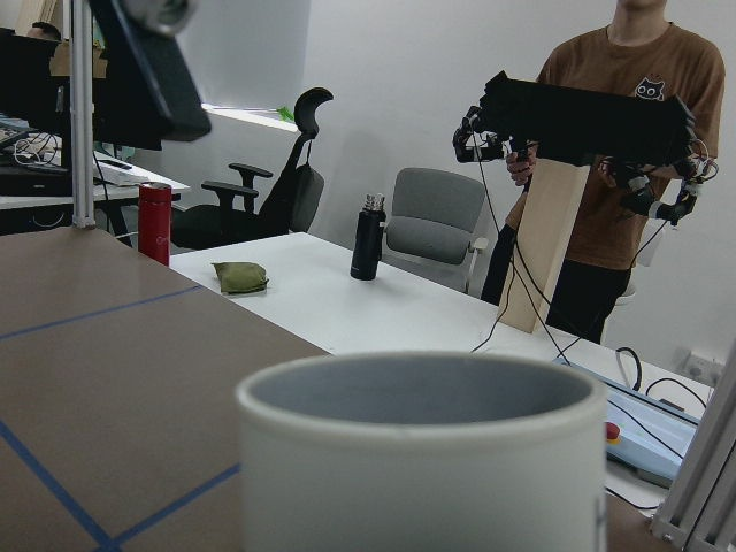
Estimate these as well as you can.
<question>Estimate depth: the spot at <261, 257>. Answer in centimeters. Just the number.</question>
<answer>146</answer>
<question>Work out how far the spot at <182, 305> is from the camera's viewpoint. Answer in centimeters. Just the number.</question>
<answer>89</answer>
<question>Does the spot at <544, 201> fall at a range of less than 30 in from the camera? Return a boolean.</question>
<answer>False</answer>
